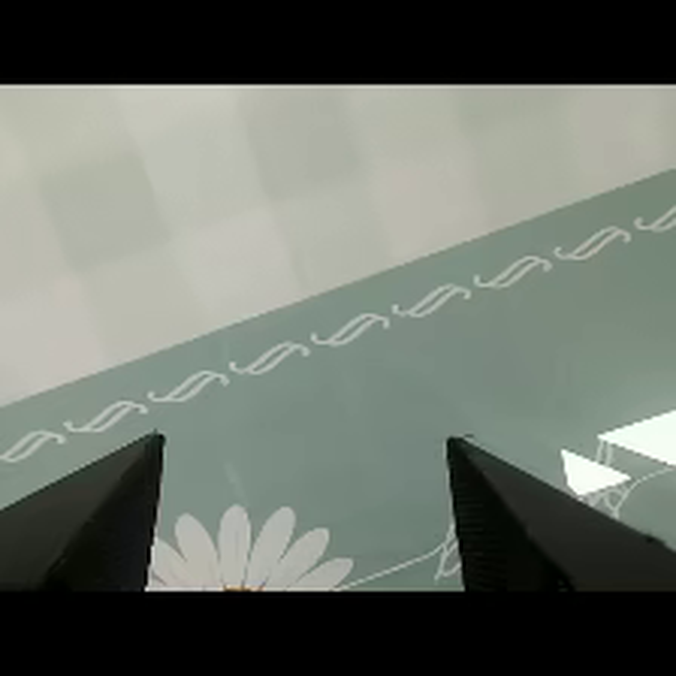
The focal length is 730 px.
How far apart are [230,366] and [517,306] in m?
0.120

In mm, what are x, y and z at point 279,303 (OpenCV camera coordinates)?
(-14, -18, 286)

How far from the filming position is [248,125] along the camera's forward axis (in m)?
0.263

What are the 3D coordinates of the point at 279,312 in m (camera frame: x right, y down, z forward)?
(-0.014, -0.015, 0.287)

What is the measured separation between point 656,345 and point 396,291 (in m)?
0.119

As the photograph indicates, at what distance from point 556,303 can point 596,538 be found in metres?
0.234

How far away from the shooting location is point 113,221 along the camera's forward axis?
0.267m

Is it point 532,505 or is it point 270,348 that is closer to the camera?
point 532,505

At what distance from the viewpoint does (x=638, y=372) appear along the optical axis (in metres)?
0.317

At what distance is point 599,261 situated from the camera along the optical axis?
0.298 meters

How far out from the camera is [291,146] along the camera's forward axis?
26.7 cm

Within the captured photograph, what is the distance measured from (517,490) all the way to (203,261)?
0.200m

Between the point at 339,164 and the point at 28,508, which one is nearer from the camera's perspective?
the point at 28,508

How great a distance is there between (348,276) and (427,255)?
0.032 meters

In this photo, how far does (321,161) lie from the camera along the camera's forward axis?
10.65 inches

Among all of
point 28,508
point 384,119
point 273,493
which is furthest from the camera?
point 273,493

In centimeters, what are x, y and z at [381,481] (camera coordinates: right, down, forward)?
(2.9, 5.8, 31.6)

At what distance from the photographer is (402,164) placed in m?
0.275

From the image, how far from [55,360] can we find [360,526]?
148 millimetres

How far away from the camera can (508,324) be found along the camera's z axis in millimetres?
302

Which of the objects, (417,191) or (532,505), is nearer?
(532,505)

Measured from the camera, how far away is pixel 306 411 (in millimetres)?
302

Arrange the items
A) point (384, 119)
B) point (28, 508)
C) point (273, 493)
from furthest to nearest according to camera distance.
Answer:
point (273, 493) → point (384, 119) → point (28, 508)
